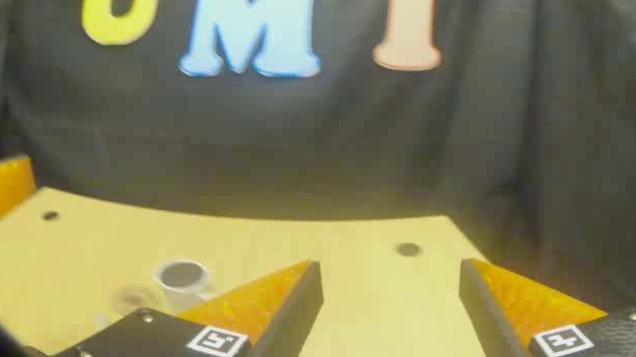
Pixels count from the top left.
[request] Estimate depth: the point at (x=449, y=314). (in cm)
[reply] 45.0 centimetres
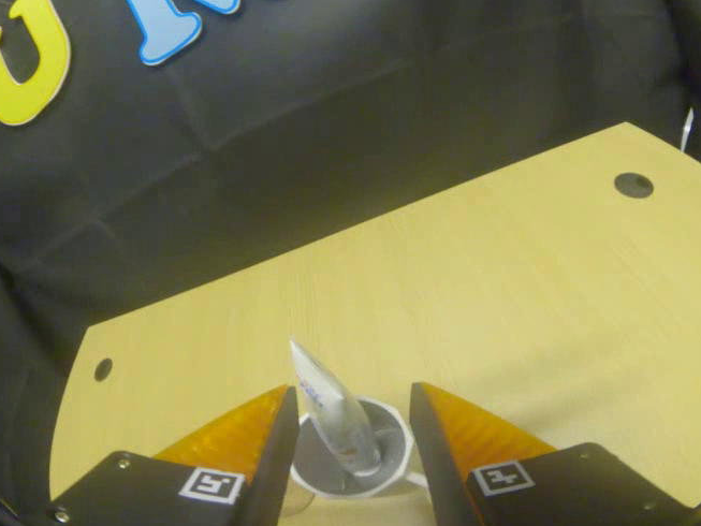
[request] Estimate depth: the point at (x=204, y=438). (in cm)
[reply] 9.6 centimetres
